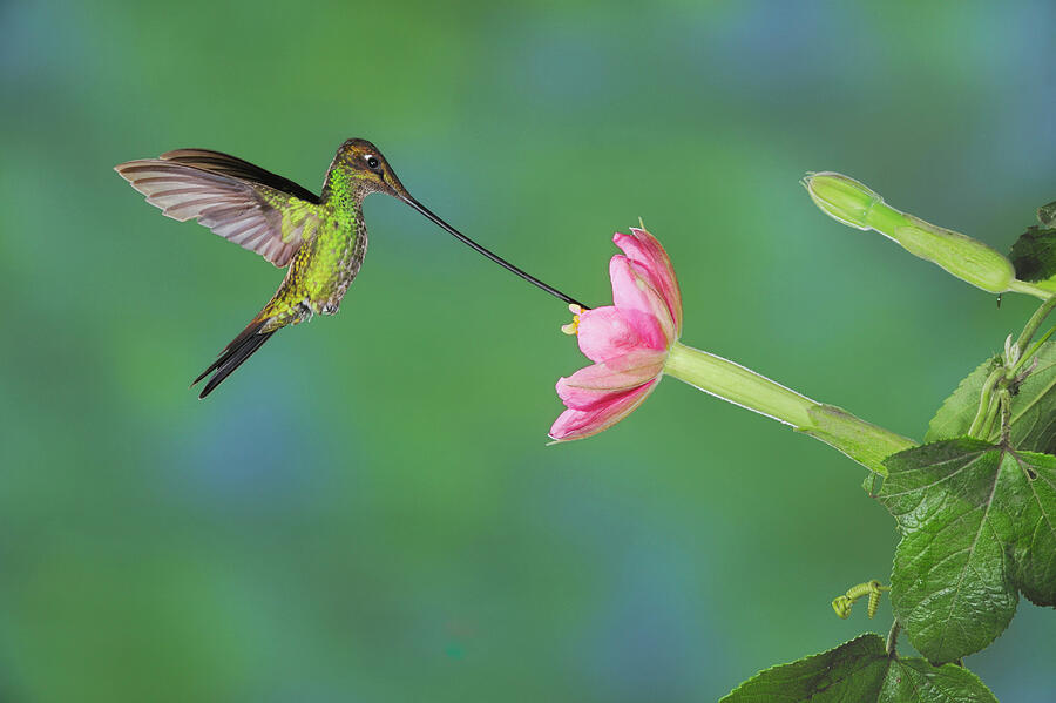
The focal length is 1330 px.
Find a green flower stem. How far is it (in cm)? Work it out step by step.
Position in the image: (786, 405)
Edge pixels: (669, 356), (911, 447)
Apparent size = √((911 - 669)² + (447 - 356)²) = 259 px
Actual size ≈ 10.6 cm
Depth = focal length × actual size / apparent size = 1330 × 10.6 / 259 = 54.4 cm
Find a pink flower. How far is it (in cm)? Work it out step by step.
Position in the image: (622, 338)
Edge pixels: (582, 437), (660, 244)
Apparent size = √((660 - 582)² + (437 - 244)²) = 208 px
Actual size ≈ 8.8 cm
Depth = focal length × actual size / apparent size = 1330 × 8.8 / 208 = 56.3 cm
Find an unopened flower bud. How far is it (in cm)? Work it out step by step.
Position in the image: (911, 231)
Edge pixels: (803, 180), (1012, 281)
Apparent size = √((1012 - 803)² + (281 - 180)²) = 232 px
Actual size ≈ 9.7 cm
Depth = focal length × actual size / apparent size = 1330 × 9.7 / 232 = 55.6 cm
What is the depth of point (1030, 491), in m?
0.505
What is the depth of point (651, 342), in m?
0.567
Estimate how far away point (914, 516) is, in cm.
51.7
